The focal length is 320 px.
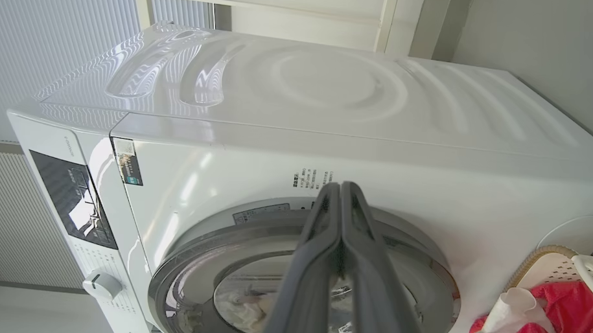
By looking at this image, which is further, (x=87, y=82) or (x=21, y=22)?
(x=21, y=22)

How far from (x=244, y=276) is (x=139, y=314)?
0.824 ft

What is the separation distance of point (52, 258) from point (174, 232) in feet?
6.20

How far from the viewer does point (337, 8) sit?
1.15 meters

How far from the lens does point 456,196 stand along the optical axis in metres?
0.39

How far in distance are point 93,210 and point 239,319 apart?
0.29 metres

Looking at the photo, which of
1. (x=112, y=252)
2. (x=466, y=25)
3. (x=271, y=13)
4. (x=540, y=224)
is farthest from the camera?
(x=271, y=13)

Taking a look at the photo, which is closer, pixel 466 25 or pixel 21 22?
pixel 466 25

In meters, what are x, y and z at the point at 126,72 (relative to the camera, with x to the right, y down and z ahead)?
(-0.254, -0.142, 0.491)

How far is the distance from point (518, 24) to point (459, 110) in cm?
43.2

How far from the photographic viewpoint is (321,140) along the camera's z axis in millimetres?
389

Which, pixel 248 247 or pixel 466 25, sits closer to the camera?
pixel 248 247

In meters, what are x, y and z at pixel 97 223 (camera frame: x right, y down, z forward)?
(-0.278, 0.080, 0.479)

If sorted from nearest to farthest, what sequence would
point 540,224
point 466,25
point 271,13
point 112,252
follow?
point 540,224 < point 112,252 < point 466,25 < point 271,13

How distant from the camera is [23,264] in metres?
1.95

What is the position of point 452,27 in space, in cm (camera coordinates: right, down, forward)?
(52.3, -46.6, 98.1)

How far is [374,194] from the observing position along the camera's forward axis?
0.40 meters

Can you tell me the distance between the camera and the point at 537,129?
1.467 feet

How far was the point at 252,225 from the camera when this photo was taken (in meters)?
0.39

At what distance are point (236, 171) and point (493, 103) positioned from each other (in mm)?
451

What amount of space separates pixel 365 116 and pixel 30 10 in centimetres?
141.5

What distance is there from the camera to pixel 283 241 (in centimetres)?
40.3

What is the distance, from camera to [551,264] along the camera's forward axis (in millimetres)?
424
